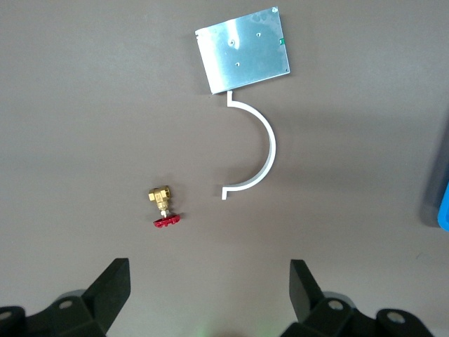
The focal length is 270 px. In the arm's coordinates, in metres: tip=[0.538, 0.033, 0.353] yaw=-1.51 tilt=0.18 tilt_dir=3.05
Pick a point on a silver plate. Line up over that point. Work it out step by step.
Silver plate: pixel (242, 49)
Spot straight below the gripper: (225, 154)
Error right in the picture ≈ 0.031 m
Error up in the picture ≈ 0.175 m
Picture right, in the arm's axes = (cos(yaw), sin(yaw)) = (cos(-1.51), sin(-1.51)) = (0.061, -0.998)
Picture up, in the arm's axes = (-sin(yaw), cos(yaw)) = (0.998, 0.061)
Move = error right × picture right + error up × picture up = 0.031 × (0.061, -0.998) + 0.175 × (0.998, 0.061) = (0.177, -0.020) m
New position = tip + move = (0.538, 0.033) + (0.177, -0.020) = (0.715, 0.013) m
Distance to move = √(0.177² + (-0.020)²) = 0.178 m
Lined up before moving (within 0.02 m)? 0.178 ≥ 0.02, so no
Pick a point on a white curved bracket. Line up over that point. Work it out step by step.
White curved bracket: pixel (250, 182)
Spot straight below the gripper: (225, 154)
Error right in the picture ≈ 0.044 m
Error up in the picture ≈ -0.050 m
Picture right, in the arm's axes = (cos(yaw), sin(yaw)) = (cos(-1.51), sin(-1.51)) = (0.061, -0.998)
Picture up, in the arm's axes = (-sin(yaw), cos(yaw)) = (0.998, 0.061)
Move = error right × picture right + error up × picture up = 0.044 × (0.061, -0.998) + (-0.050) × (0.998, 0.061) = (-0.047, -0.047) m
New position = tip + move = (0.538, 0.033) + (-0.047, -0.047) = (0.491, -0.014) m
Distance to move = √((-0.047)² + (-0.047)²) = 0.066 m
Lined up before moving (within 0.02 m)? 0.066 ≥ 0.02, so no
